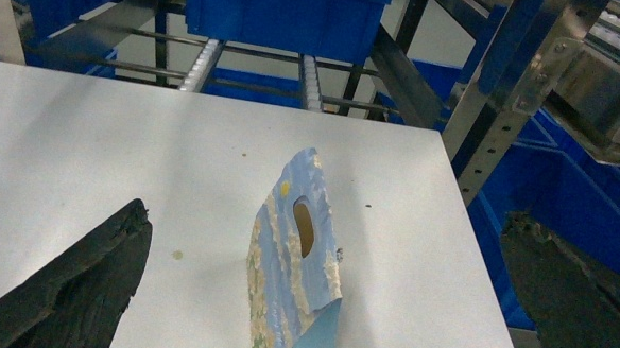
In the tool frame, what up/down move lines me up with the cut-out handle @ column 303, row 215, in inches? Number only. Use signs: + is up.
-5.3
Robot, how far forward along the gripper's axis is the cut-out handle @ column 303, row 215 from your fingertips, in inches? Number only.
5.5
